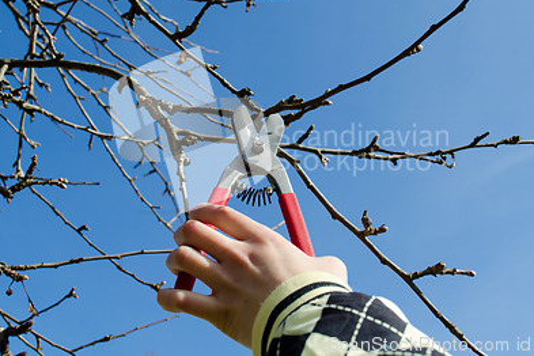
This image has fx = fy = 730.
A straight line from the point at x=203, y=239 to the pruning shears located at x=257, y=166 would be 21.9 centimetres long.
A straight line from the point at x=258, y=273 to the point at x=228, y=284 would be 2.4 centimetres long.
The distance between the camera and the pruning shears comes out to 76.1 centimetres.
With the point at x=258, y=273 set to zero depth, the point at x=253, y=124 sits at 27.8 centimetres.
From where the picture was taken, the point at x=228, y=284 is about 53.4 centimetres away.
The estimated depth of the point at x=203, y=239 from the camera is 54.9 centimetres.
